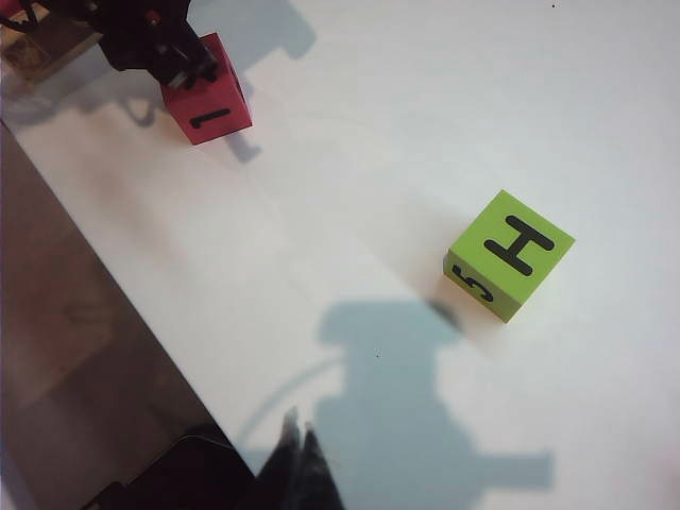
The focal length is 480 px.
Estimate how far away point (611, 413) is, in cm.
28.9
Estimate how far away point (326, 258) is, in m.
0.343
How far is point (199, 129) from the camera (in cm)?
37.3
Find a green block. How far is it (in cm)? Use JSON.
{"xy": [511, 247], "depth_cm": 28.0}
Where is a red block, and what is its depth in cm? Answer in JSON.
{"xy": [210, 111], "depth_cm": 35.9}
